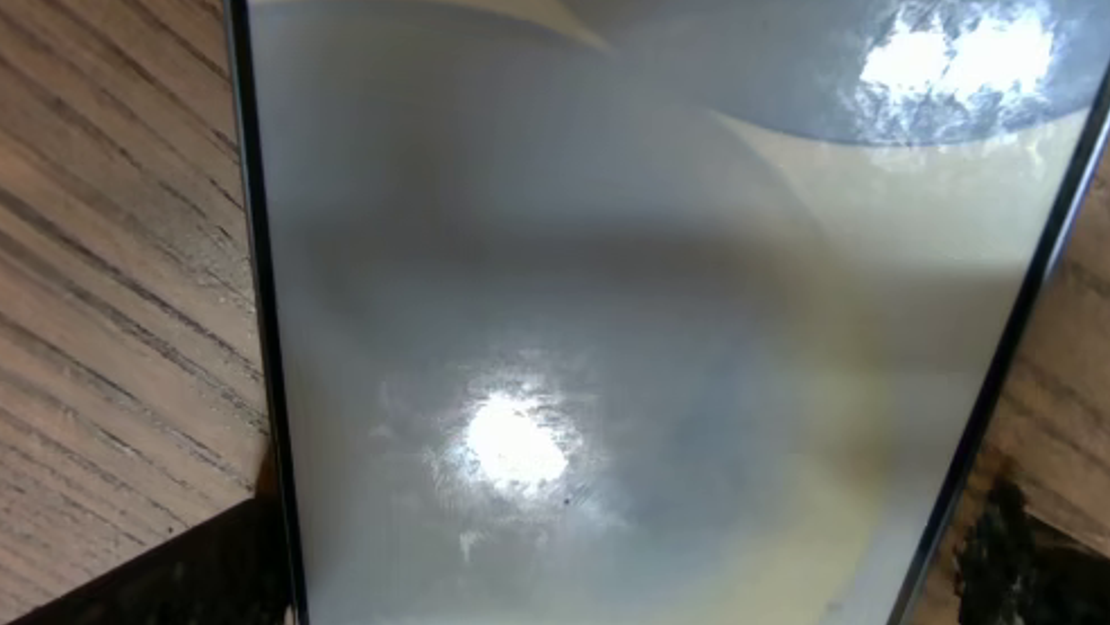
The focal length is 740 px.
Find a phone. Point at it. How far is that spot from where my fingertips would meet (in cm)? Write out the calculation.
Where the fingertips would meet: at (633, 542), depth ≈ 9.5 cm
Phone: at (675, 122), depth ≈ 7.0 cm
Ahead = object depth − fingertip depth = 7.0 − 9.5 = -2.5 cm
Right of the fingertips ≈ 0.4 cm
Down from the fingertips ≈ -4.9 cm
Straight-line distance = √(ahead² + right² + down²) = √((-2.5)² + 0.4² + (-4.9)²) = 5.5 cm
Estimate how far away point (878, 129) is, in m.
0.07
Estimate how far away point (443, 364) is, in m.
0.08
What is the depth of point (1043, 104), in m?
0.07
